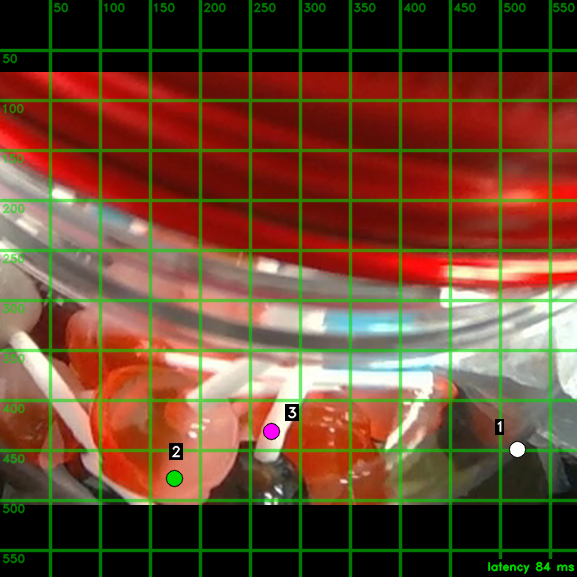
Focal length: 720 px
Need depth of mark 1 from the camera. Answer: It's roughly 8.7 cm from the lens.
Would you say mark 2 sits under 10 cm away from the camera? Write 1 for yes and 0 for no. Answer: 1
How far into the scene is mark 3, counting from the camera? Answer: The camera is 6.3 cm from mark 3.
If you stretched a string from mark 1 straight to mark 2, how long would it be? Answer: ~4.5 cm
